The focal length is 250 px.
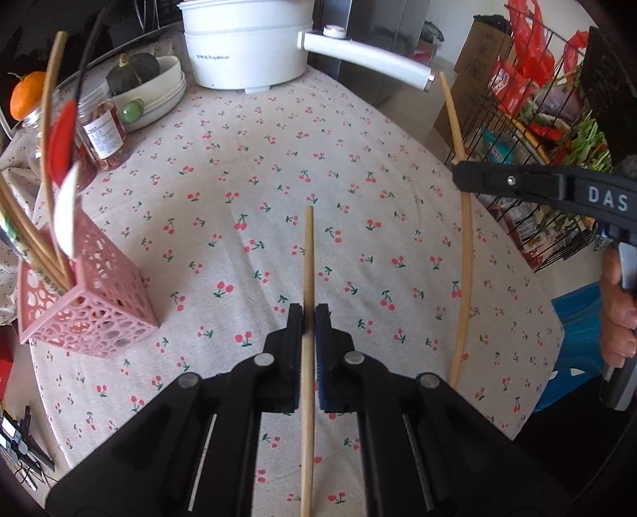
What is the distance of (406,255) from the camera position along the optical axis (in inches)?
8.58

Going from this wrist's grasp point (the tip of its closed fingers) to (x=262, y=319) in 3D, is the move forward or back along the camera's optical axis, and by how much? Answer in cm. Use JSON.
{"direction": "forward", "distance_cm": 5.0}

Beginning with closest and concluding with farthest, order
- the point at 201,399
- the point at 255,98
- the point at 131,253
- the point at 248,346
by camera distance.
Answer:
the point at 201,399, the point at 248,346, the point at 131,253, the point at 255,98

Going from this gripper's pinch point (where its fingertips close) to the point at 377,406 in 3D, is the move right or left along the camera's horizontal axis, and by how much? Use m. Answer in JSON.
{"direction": "right", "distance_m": 0.019}

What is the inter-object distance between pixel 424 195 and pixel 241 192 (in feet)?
0.667

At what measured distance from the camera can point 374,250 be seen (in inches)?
8.60

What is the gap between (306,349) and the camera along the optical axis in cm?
11.8

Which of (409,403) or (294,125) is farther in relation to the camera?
(294,125)

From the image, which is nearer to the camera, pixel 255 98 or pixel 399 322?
pixel 399 322

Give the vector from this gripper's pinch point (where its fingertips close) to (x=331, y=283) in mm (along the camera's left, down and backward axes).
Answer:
(-19, -7, -70)

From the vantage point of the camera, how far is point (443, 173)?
28.0 cm

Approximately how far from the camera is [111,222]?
0.671ft

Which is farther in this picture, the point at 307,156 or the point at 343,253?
the point at 307,156

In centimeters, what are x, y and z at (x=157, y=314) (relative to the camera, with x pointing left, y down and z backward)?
(12.6, 5.4, -17.2)

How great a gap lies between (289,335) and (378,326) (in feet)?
0.384

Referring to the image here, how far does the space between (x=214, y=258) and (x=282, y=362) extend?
0.146 metres

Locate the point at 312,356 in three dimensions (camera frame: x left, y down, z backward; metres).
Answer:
(-0.002, 0.055, -0.118)

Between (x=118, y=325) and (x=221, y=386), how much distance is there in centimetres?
11.5

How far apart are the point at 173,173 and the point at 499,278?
1.270 ft

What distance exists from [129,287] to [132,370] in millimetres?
72

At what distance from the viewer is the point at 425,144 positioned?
0.838 metres

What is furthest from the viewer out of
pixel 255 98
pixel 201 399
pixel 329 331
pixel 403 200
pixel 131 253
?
pixel 255 98

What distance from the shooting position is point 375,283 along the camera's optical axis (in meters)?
0.203

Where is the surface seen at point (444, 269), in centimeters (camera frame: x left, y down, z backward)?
(-13.3, 1.9, -21.3)

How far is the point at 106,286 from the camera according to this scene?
110 mm

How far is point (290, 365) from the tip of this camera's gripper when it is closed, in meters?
0.055

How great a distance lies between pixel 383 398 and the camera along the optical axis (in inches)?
2.31
